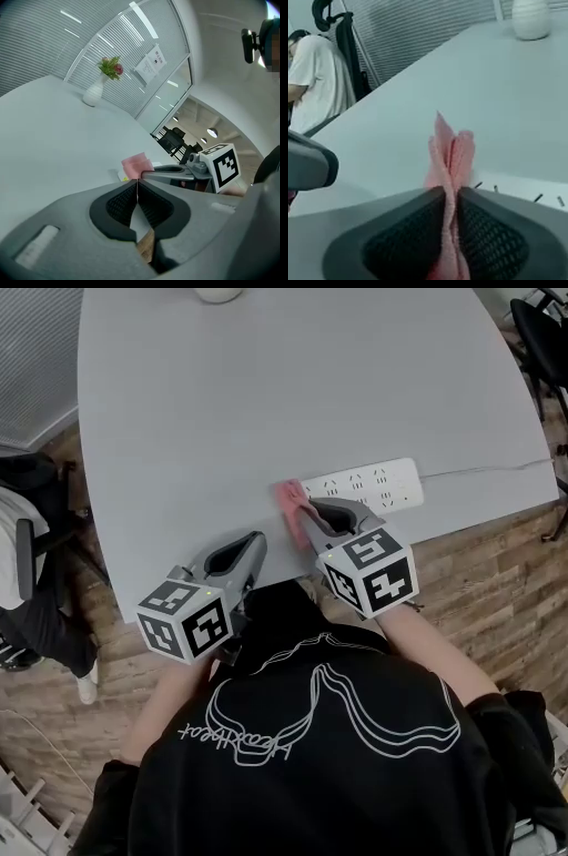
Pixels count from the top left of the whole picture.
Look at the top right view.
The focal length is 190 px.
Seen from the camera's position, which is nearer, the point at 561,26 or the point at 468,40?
the point at 561,26

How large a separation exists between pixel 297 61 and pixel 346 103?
1.061ft

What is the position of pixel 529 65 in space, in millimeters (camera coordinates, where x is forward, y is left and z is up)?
(305, -187, 132)

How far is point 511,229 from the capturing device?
7.4 cm

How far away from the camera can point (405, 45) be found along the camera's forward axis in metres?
1.24

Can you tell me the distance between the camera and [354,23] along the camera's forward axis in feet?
4.42

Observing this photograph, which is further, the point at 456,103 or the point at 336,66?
the point at 336,66

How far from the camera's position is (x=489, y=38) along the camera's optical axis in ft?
1.77

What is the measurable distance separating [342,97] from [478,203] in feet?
3.17

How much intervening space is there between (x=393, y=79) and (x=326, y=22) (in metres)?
0.71

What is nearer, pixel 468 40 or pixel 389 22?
pixel 468 40

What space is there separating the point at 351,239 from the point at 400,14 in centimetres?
133.0

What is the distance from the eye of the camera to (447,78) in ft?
1.27

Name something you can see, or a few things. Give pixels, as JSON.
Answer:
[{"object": "cloth", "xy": [449, 196]}]

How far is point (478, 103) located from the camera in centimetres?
27.0

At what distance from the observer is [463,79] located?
35.4cm

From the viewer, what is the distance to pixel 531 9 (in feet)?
1.15

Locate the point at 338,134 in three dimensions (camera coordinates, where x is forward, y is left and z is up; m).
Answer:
(0.353, 0.167, 0.006)
